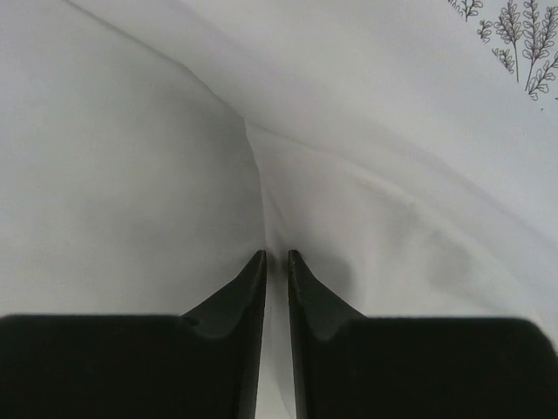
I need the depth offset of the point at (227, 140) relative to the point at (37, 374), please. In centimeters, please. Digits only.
10.6
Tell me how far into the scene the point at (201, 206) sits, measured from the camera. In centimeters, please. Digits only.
14.3
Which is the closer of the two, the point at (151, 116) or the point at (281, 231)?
point at (151, 116)
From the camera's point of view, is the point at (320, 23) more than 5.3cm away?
Yep
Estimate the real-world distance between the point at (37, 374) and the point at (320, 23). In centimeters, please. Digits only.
13.7
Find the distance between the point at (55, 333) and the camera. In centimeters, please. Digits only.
3.3
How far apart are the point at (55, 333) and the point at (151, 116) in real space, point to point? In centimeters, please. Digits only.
11.2
